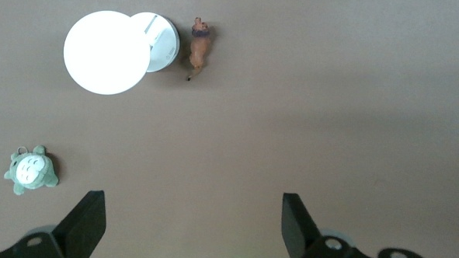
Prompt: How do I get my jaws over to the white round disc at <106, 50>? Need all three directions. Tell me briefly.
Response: 0.138 m left, 0.103 m up and 0.261 m forward to get there.

